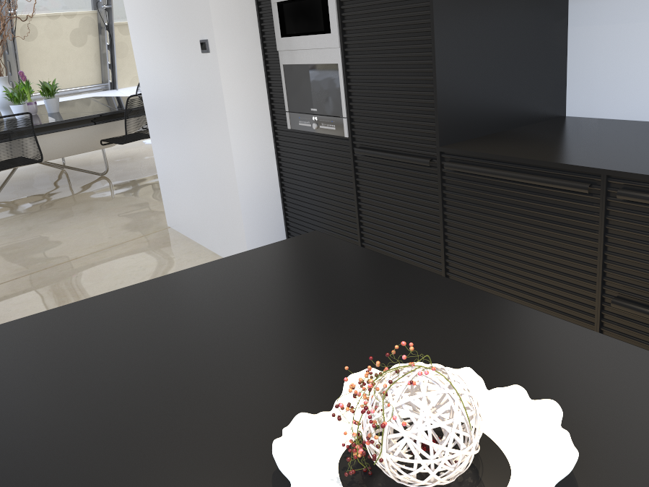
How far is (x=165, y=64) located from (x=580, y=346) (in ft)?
12.3

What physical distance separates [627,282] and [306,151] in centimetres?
193

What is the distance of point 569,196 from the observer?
2.16 metres

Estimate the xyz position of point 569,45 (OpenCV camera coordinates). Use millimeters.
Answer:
(1122, -902, 2921)

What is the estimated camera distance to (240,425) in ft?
2.92

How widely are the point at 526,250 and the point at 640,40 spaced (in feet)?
3.47

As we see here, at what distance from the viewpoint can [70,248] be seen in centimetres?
481

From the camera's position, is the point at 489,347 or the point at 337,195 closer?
the point at 489,347

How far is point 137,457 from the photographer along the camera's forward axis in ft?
2.78

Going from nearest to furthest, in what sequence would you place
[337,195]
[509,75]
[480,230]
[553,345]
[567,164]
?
[553,345]
[567,164]
[480,230]
[509,75]
[337,195]

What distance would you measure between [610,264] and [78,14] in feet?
31.3

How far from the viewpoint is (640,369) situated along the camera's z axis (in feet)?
3.00

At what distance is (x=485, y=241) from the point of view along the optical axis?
101 inches

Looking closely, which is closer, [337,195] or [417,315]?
[417,315]

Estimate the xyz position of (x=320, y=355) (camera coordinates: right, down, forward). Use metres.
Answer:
(-0.01, 0.19, 1.06)

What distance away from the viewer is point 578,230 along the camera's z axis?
2161 mm

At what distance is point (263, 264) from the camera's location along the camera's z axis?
4.95ft

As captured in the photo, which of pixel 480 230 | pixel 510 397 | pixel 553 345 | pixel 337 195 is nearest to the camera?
pixel 510 397

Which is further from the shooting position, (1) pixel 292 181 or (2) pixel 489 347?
(1) pixel 292 181

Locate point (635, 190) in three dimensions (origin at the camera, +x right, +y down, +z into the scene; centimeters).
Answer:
(96, -16, 196)

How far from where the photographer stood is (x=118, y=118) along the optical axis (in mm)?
6722

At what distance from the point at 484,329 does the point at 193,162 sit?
3440mm

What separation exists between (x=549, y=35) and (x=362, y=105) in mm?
880
